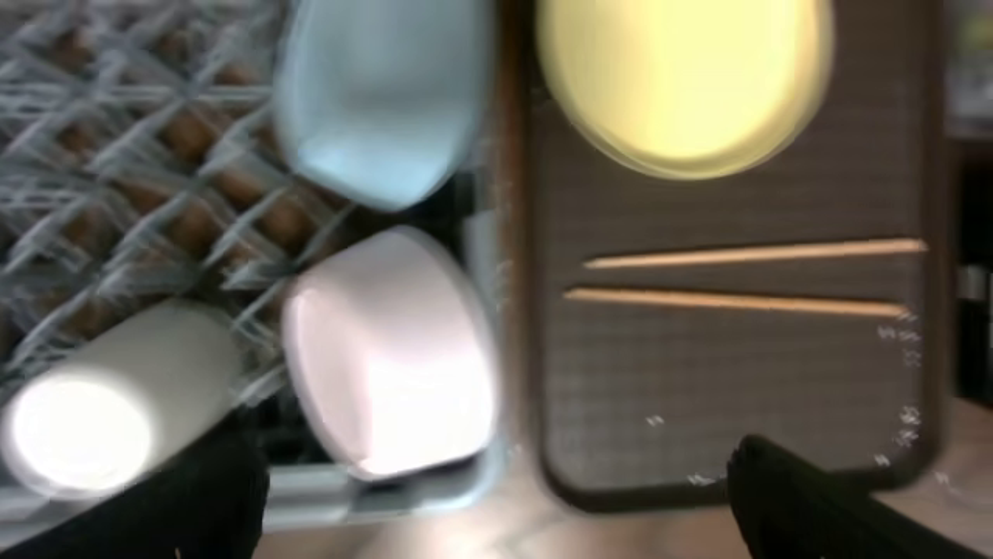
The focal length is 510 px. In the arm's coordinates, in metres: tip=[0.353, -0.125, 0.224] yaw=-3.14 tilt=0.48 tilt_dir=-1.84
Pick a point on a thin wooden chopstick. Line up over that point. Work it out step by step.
Thin wooden chopstick: at (877, 247)
Going straight down, the gripper lands at: (460, 363)
Offset right in the picture ≈ 0.301 m
Offset up in the picture ≈ 0.061 m
Picture right, in the arm's axes = (cos(yaw), sin(yaw)) = (cos(-3.14), sin(-3.14)) = (-1.000, -0.002)
Picture up, in the arm's axes = (-sin(yaw), cos(yaw)) = (0.002, -1.000)
Move = offset right × picture right + offset up × picture up = 0.301 × (-1.000, -0.002) + 0.061 × (0.002, -1.000) = (-0.301, -0.062) m
Goal = tip + move = (0.353, -0.125) + (-0.301, -0.062) = (0.052, -0.187) m
Distance to move = √((-0.301)² + (-0.062)²) = 0.307 m
Lined up to begin with (within 0.02 m)? 0.307 ≥ 0.02, so no
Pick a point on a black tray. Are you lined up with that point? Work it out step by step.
Black tray: at (660, 381)
Going straight down, the gripper lands at: (460, 363)
Offset right in the picture ≈ 0.142 m
Offset up in the picture ≈ -0.032 m
Picture right, in the arm's axes = (cos(yaw), sin(yaw)) = (cos(-3.14), sin(-3.14)) = (-1.000, -0.002)
Picture up, in the arm's axes = (-sin(yaw), cos(yaw)) = (0.002, -1.000)
Move = offset right × picture right + offset up × picture up = 0.142 × (-1.000, -0.002) + (-0.032) × (0.002, -1.000) = (-0.142, 0.032) m
Goal = tip + move = (0.353, -0.125) + (-0.142, 0.032) = (0.211, -0.093) m
Distance to move = √((-0.142)² + 0.032²) = 0.146 m
Lined up (within 0.02 m)? 0.146 ≥ 0.02, so no
